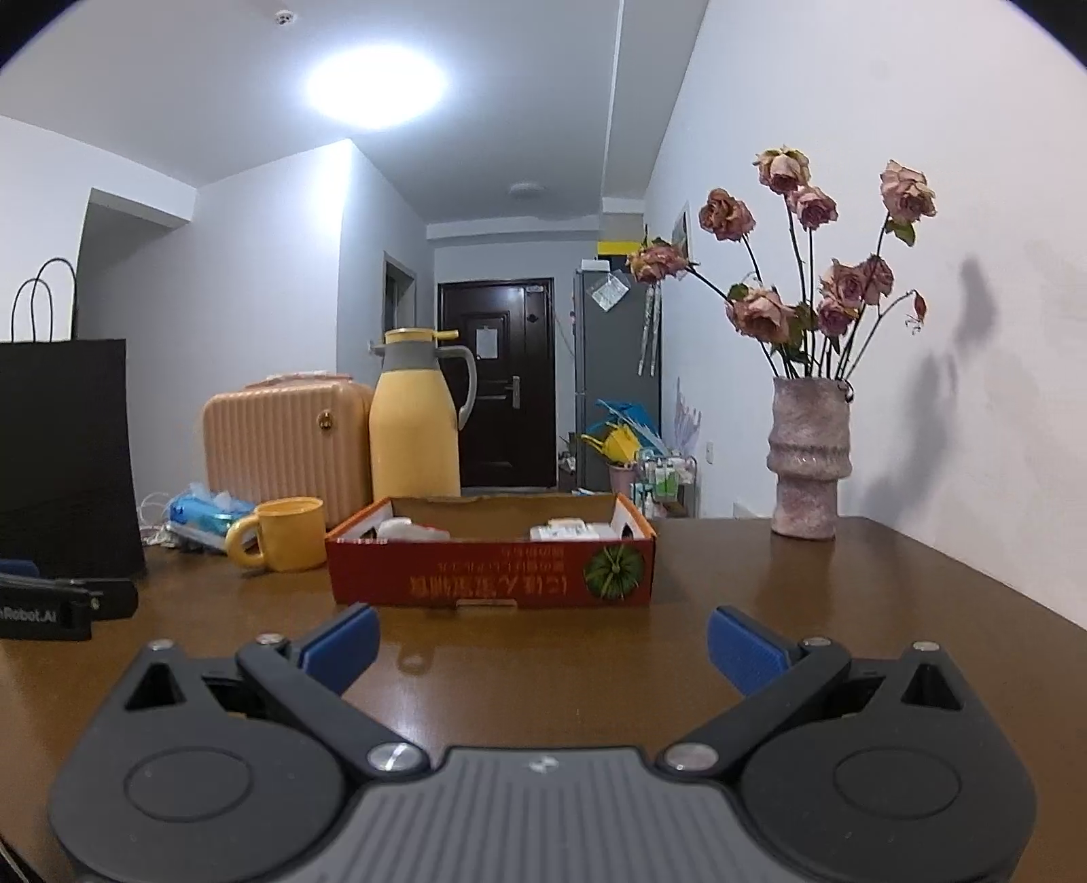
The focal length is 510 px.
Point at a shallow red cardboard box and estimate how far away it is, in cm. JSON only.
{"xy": [489, 578], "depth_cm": 48.4}
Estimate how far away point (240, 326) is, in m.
2.802
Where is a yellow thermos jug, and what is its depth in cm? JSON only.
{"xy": [414, 415], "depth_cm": 72.3}
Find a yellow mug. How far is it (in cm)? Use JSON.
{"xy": [282, 534], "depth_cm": 57.4}
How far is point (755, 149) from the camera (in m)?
1.215
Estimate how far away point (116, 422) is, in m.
0.505
